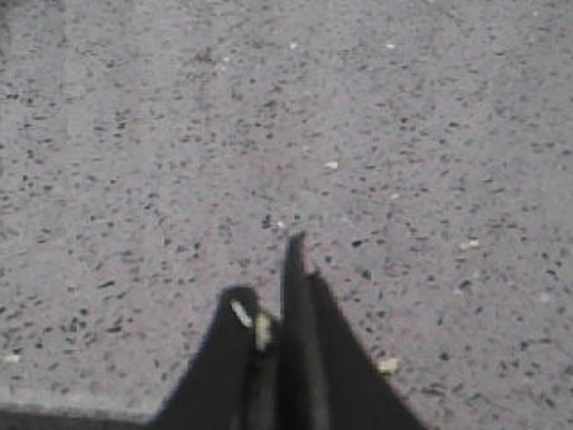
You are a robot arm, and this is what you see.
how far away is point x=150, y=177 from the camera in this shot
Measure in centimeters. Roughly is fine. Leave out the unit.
24
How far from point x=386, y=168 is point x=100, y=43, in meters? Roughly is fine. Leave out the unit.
0.11
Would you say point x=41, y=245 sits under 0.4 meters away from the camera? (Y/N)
Y
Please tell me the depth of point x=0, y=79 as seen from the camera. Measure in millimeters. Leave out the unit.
275
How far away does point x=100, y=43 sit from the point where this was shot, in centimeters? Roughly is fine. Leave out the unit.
30
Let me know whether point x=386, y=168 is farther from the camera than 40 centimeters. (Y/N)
N
